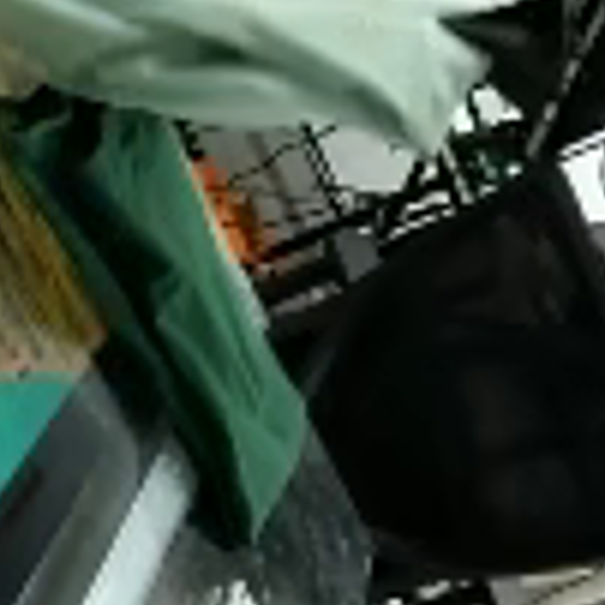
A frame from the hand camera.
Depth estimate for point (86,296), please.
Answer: The depth is 941 mm.
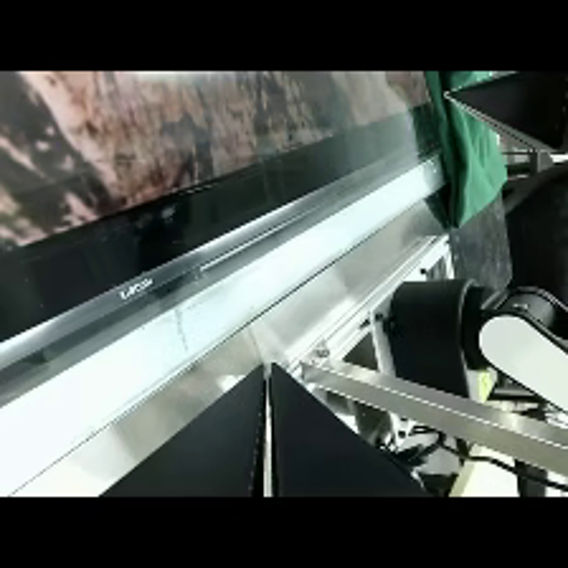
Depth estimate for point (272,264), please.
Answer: The depth is 492 mm.
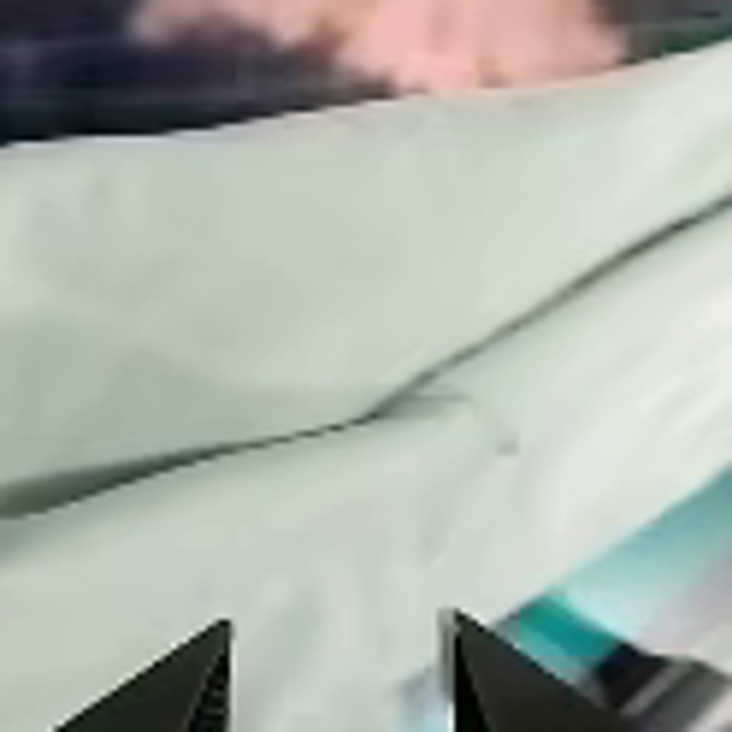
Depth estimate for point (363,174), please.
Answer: The depth is 355 mm.
